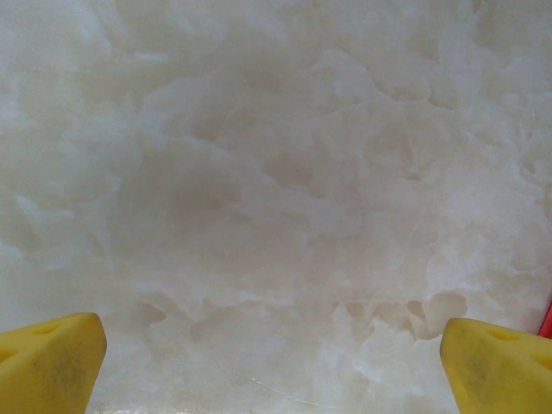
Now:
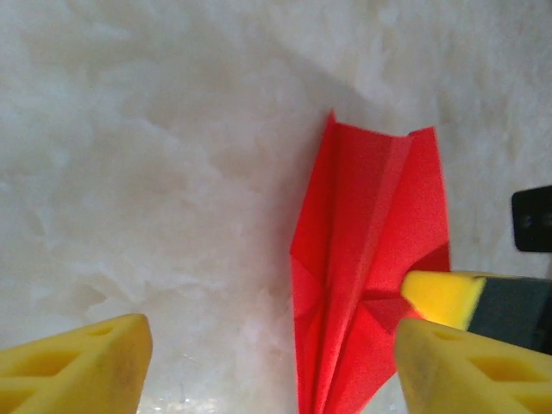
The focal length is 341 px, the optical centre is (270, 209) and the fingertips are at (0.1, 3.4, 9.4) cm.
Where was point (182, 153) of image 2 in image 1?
[232, 165]
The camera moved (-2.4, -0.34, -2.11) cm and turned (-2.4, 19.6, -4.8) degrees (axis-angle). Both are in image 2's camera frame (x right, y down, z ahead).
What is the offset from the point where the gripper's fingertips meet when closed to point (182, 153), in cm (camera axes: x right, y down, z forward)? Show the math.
Same point in image 1: (232, 165)
Lens distortion: small
Corrected for the turn = (232, 165) rotated by (2.4, -19.6, 4.8) degrees = (109, 136)
Parallax in x = 109 - 182 = -73 px
Pixels from centre = 109 - 270 = -161 px
Depth = (focal length * move right - pixels from centre * move ahead) / parallax = (341 * (-2.4) - (-161) * (-2.11)) / (-73) = (-818.4 - 339.71) / (-73) = -1158.11 / (-73) = 15.9 cm
Right of the camera = (x - centre x) * depth / focal length = (182 - 270) * 15.9 / 341 = -4.1 cm
Down from the camera = (y - centre y) * depth / focal length = (153 - 209) * 15.9 / 341 = -2.6 cm
From the fingertips = (right, down, depth) - fingertips = (-4.1, -2.6, 15.9) - (0.1, 3.4, 9.4) = (-4.2, -6.0, 6.5) cm
Would closing now pinch that exact spot? no
